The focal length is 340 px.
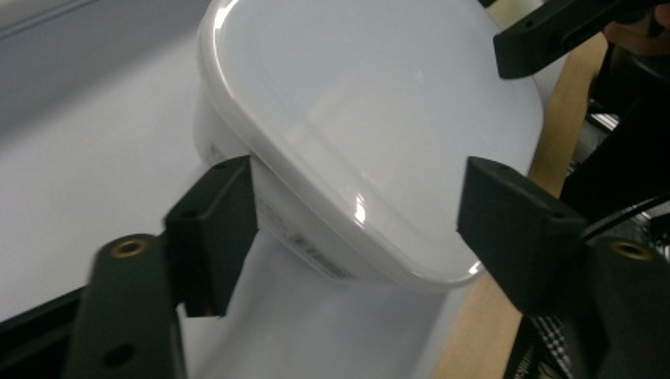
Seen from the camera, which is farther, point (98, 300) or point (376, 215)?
point (376, 215)

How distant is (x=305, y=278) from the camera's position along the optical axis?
149mm

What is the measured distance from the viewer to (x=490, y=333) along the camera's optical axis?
18.3cm

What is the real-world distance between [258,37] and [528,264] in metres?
0.098

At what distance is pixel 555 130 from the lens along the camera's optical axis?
25.9cm

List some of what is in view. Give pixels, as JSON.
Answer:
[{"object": "container", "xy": [372, 101]}]

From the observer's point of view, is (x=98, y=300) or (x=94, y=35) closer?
(x=98, y=300)

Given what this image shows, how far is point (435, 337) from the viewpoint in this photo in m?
0.155

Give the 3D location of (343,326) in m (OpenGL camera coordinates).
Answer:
(0.004, -0.058, -0.145)

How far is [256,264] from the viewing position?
0.145m

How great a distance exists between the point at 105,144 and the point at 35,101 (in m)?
0.034

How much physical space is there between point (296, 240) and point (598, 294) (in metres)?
0.096

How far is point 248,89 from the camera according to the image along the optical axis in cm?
9.4

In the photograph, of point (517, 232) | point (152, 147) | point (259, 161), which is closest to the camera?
point (517, 232)

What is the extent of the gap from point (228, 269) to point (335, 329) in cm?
7.7

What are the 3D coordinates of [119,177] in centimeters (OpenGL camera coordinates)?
(-9.0, 0.5, -14.3)

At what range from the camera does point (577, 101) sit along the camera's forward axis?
287 millimetres

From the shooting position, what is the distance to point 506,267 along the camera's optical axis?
83mm
